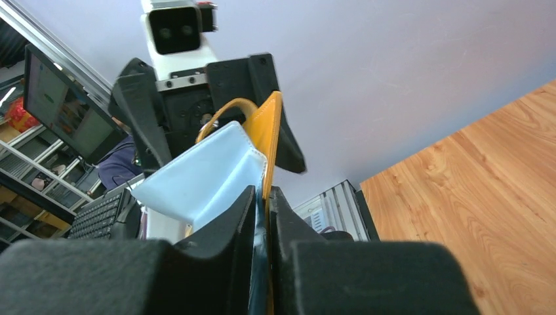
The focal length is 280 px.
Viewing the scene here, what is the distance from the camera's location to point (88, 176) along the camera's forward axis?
12.667 feet

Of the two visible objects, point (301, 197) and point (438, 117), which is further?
point (301, 197)

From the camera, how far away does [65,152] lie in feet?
12.589

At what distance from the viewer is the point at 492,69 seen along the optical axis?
617mm

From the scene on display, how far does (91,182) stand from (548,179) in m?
4.542

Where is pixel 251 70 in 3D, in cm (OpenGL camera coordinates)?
(-2.1, 7.6, -25.0)

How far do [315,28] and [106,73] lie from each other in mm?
466

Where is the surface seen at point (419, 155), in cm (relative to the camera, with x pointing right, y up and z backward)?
(35.1, 0.1, -68.5)

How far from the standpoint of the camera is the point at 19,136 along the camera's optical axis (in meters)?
3.433

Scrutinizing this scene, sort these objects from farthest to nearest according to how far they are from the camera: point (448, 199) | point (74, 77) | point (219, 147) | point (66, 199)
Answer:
point (66, 199)
point (74, 77)
point (448, 199)
point (219, 147)

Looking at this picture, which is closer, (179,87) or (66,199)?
(179,87)

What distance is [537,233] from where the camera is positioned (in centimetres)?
42.9

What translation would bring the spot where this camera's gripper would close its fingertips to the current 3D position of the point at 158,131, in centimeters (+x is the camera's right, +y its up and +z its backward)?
(-7.9, 3.7, -5.5)

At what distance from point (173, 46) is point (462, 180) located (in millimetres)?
588

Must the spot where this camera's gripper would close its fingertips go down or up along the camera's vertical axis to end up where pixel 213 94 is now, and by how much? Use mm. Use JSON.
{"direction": "up", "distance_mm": 72}

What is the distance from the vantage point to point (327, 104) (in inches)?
26.23

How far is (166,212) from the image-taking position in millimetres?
172

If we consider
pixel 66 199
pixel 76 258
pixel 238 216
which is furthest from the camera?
pixel 66 199

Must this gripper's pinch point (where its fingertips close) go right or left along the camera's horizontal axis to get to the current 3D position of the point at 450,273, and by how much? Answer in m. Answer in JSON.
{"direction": "right", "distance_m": 0.026}

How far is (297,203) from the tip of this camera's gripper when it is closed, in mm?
700

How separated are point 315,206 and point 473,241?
1.284 feet

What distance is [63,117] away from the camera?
60.6 cm

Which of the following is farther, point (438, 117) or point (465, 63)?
point (438, 117)

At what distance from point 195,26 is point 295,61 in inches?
15.75

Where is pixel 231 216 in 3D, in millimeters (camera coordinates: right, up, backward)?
(-15, -21, -99)

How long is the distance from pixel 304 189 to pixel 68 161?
4.200 meters

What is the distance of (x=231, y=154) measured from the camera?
0.166m
